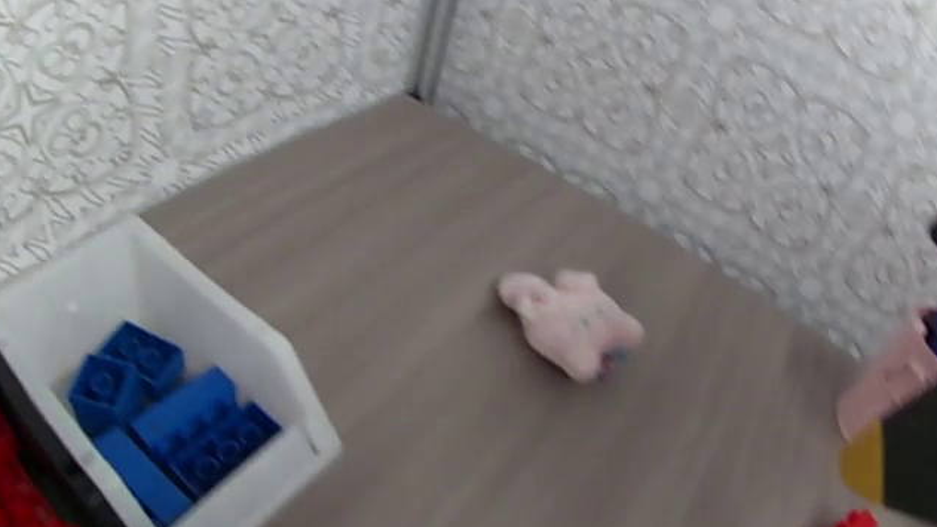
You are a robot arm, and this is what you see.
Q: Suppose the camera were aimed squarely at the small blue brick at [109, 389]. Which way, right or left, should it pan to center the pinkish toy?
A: right
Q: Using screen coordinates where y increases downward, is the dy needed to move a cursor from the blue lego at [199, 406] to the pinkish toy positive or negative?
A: negative
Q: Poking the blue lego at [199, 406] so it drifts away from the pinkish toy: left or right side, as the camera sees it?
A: right
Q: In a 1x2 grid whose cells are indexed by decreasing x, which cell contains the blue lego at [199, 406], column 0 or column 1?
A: column 1
